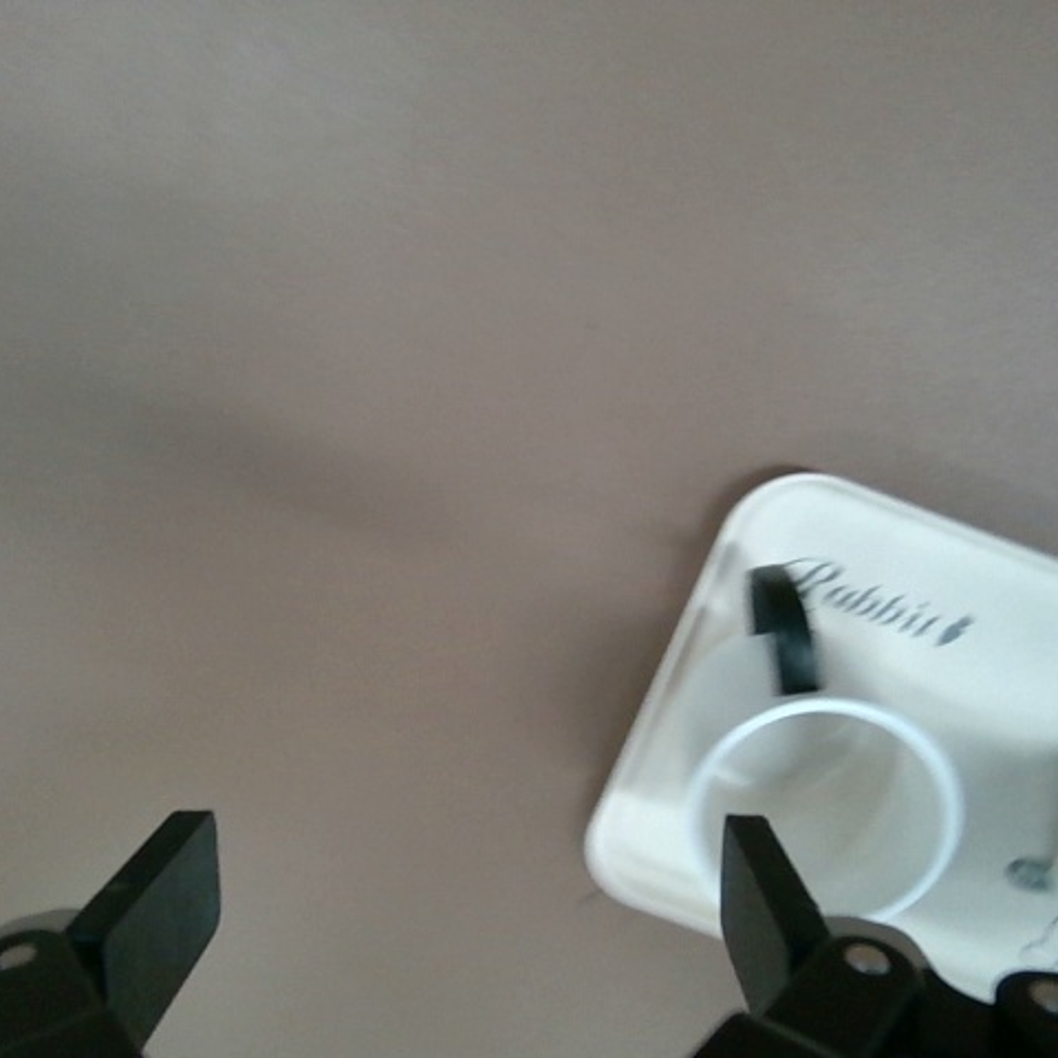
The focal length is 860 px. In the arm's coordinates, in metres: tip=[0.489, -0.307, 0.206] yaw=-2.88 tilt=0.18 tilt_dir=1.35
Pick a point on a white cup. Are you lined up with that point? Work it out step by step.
White cup: at (856, 792)
Going straight down, the gripper lands at: (539, 559)
Gap right in the image ≈ 0.136 m
Gap up in the image ≈ -0.098 m
Image right, in the arm's axes = (cos(yaw), sin(yaw)) = (cos(-2.88), sin(-2.88)) = (-0.966, -0.259)
Image up, in the arm's axes = (-sin(yaw), cos(yaw)) = (0.259, -0.966)
Move = gap right × image right + gap up × image up = 0.136 × (-0.966, -0.259) + (-0.098) × (0.259, -0.966) = (-0.157, 0.059) m
New position = tip + move = (0.489, -0.307) + (-0.157, 0.059) = (0.332, -0.248) m
Distance to move = √((-0.157)² + 0.059²) = 0.168 m
Lined up (within 0.02 m)? 0.168 ≥ 0.02, so no
